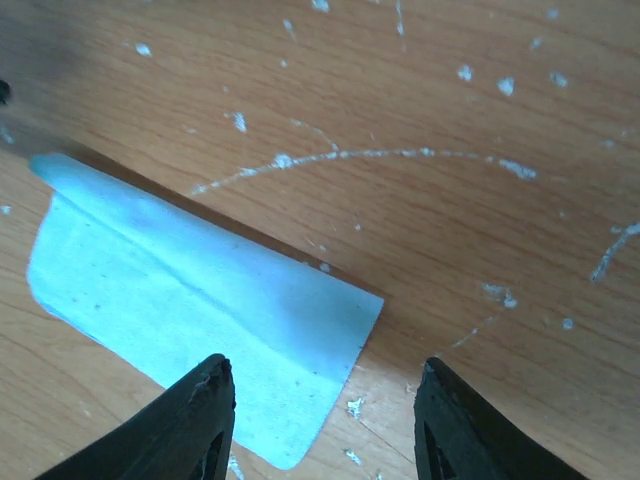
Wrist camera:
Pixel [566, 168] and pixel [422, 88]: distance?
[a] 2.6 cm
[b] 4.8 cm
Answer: [b]
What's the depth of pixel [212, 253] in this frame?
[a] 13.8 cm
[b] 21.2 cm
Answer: [a]
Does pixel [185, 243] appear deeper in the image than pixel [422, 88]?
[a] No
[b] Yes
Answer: [b]
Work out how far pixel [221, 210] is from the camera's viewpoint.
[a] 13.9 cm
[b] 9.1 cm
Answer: [a]
